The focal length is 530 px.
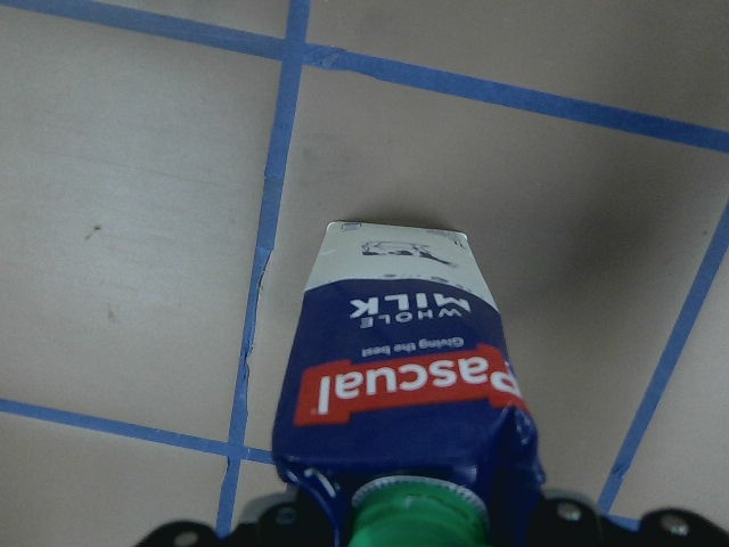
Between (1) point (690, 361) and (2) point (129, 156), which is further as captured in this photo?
(1) point (690, 361)

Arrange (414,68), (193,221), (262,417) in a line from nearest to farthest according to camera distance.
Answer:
(414,68) → (193,221) → (262,417)

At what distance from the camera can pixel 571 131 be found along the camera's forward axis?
0.864ft

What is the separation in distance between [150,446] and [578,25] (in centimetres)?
34.0

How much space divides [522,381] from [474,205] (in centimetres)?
11.0

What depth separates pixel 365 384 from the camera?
0.416 ft

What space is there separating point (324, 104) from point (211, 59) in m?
0.059

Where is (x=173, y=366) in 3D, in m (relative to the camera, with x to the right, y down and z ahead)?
(-0.116, 0.056, 0.318)

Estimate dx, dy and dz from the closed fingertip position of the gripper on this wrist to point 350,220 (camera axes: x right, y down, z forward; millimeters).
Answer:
(-21, -86, 123)

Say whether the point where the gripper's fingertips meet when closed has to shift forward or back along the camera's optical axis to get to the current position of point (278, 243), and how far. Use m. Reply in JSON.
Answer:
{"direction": "forward", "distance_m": 0.129}

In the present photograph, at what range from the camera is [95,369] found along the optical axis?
1.052 ft

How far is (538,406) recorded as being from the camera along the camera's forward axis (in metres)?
0.317

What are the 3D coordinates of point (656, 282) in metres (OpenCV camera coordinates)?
(0.158, 0.005, 0.288)

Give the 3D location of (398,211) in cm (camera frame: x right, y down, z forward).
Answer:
(1.7, -3.3, 28.1)

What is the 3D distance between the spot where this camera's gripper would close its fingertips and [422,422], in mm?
50

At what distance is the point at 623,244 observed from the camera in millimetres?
282

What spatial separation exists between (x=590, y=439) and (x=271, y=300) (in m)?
0.211

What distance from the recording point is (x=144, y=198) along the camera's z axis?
0.284 metres

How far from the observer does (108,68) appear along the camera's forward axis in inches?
10.31

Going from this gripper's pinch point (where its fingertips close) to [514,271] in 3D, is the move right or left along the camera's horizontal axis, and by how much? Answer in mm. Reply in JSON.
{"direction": "right", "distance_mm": 69}

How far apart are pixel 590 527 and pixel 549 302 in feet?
0.658

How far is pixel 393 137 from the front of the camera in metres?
0.268

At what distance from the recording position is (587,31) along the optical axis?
248 mm

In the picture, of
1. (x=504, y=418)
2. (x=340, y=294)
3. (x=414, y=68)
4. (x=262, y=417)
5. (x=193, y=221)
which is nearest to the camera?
(x=504, y=418)

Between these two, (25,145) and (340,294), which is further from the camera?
(25,145)
